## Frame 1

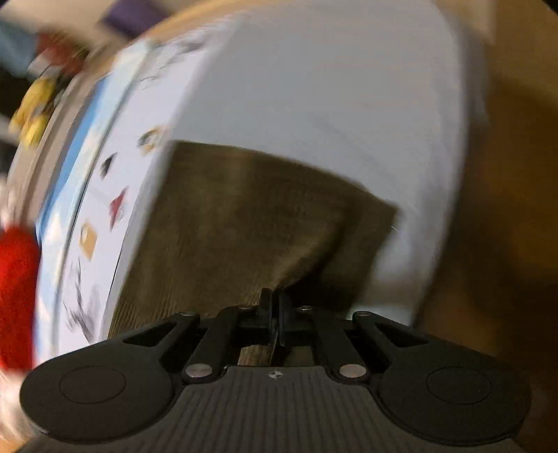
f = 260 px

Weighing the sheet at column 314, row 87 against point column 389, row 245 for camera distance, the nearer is point column 389, row 245.
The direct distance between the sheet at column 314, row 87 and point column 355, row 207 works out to 16cm.
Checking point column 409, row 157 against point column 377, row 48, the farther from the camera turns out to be point column 377, row 48.
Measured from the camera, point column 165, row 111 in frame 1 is 41cm away.
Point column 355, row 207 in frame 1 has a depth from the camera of 19cm.
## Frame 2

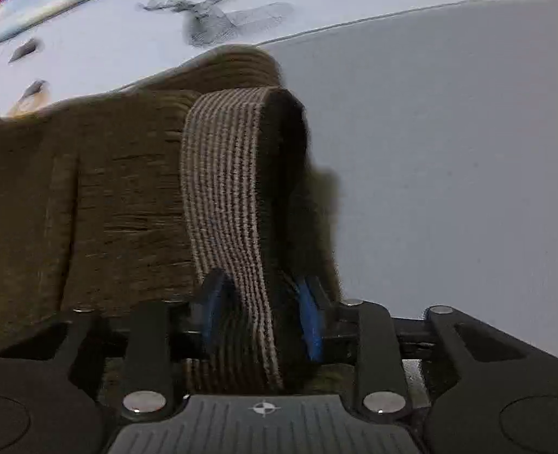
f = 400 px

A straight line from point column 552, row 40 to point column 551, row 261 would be 25cm long.
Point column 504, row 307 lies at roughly 20cm from the camera.
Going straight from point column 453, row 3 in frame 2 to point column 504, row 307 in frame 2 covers 33cm.
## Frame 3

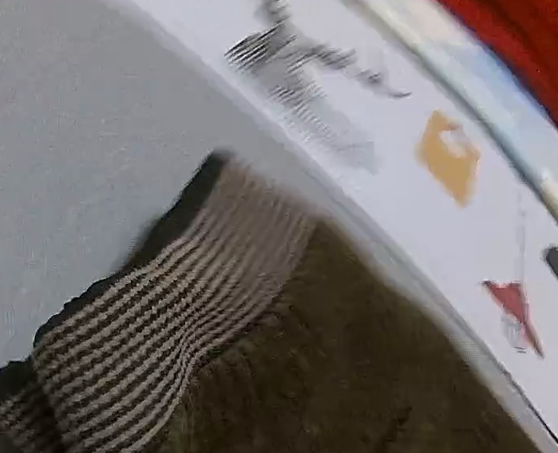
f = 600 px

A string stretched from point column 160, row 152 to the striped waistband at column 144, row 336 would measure 15cm.
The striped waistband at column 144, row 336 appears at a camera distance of 15cm.
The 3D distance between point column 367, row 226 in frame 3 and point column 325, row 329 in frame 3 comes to 17cm.
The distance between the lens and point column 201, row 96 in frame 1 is 36cm.
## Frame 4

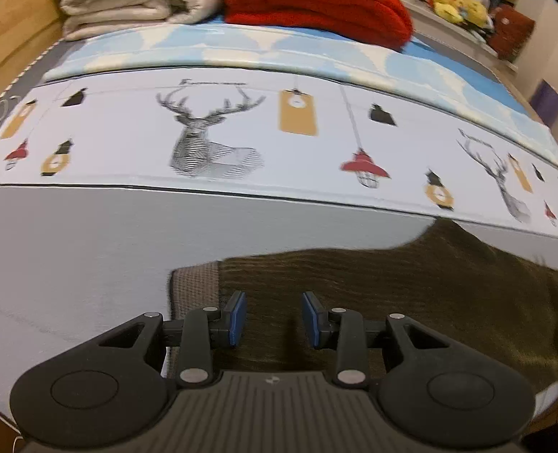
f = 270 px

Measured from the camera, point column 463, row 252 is 30cm away.
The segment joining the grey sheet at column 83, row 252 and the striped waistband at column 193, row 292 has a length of 17cm.
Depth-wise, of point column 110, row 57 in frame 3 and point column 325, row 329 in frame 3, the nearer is point column 325, row 329 in frame 3.
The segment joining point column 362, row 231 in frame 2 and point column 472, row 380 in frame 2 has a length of 18cm.
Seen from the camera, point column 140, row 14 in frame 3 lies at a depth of 35cm.
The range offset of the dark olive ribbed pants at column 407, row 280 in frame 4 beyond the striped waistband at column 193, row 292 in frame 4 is 6cm.
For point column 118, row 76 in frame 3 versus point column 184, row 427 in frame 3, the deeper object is point column 118, row 76 in frame 3.
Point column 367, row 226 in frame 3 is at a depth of 36cm.
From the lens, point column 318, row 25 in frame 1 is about 28cm away.
